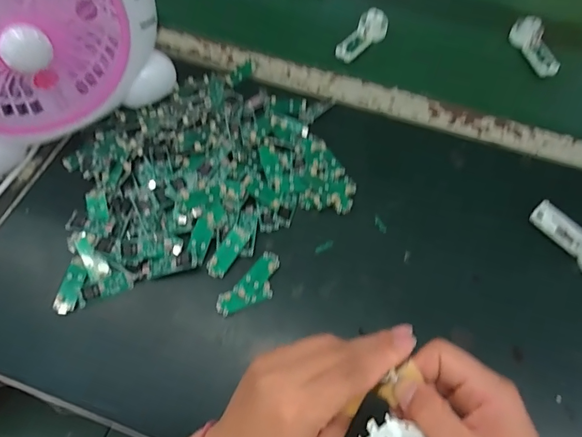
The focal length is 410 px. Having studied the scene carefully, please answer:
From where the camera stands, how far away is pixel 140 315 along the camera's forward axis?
39.2 cm

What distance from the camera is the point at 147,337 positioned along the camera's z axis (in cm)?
38.6

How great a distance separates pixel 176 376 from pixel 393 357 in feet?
0.712

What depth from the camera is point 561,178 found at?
0.447 meters

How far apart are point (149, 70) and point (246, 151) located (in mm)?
147

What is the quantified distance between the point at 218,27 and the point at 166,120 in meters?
0.757

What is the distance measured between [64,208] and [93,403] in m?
0.188

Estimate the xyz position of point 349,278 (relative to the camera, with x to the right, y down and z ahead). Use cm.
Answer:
(5.8, 5.9, 40.8)

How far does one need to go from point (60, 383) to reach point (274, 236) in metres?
0.229

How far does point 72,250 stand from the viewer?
413mm

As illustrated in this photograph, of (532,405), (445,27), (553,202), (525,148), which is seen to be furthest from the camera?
(445,27)

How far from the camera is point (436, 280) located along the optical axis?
1.328 feet

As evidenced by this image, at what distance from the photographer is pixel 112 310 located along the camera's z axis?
0.394m

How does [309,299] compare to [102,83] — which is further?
[102,83]

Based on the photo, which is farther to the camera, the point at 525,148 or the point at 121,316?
the point at 525,148

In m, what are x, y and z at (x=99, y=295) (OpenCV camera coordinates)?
(-0.178, 0.071, 0.395)

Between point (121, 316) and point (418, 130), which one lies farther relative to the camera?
point (418, 130)

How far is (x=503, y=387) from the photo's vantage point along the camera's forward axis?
0.223 m

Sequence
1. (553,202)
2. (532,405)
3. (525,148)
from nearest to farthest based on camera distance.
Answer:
(532,405), (553,202), (525,148)

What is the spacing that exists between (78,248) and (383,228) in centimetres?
30.5

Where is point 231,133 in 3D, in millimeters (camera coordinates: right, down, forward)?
(-65, -93, 453)

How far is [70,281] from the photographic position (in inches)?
15.73

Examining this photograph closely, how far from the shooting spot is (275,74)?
525mm
